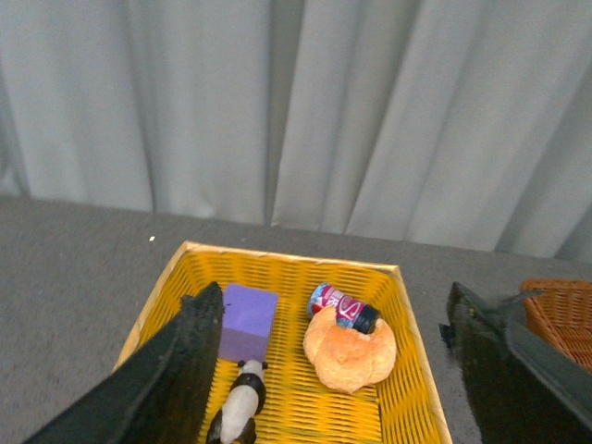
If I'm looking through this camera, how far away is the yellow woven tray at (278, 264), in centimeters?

47.3 centimeters

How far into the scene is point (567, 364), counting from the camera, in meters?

0.069 meters

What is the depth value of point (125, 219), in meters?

0.590 meters

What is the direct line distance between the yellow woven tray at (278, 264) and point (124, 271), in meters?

0.215 meters

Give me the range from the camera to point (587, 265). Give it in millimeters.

653 millimeters

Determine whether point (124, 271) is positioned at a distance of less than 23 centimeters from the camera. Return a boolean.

false

